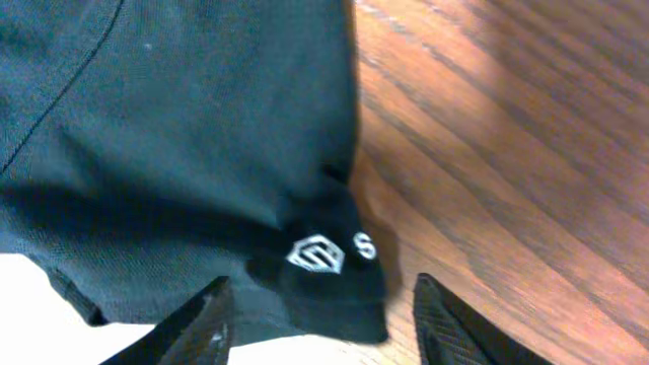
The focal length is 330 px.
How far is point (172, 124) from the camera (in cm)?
12.2
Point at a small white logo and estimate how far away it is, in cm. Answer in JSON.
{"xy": [316, 254], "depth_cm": 11.6}
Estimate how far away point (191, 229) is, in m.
0.12
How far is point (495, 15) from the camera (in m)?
0.12
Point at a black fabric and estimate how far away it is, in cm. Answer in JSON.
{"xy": [178, 100], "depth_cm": 12.2}
